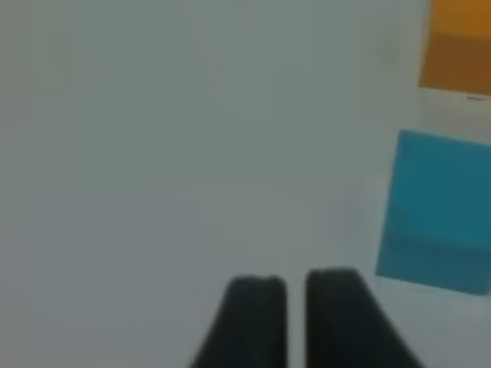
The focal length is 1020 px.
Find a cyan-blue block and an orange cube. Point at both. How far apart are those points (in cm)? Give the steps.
Cyan-blue block: pixel (447, 217), depth ~ 35.0 cm
Orange cube: pixel (481, 38), depth ~ 39.3 cm
Offset in the image plane ~ 6.6 cm
Depth offset = 39.3 - 35.0 = 4.3 cm
Total distance = sqrt(offset in the image plane**2 + depth offset**2) = sqrt(6.6**2 + 4.3**2) = 7.9 cm
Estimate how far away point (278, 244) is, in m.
0.38
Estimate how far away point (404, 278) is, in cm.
37.3
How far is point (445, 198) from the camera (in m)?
0.35
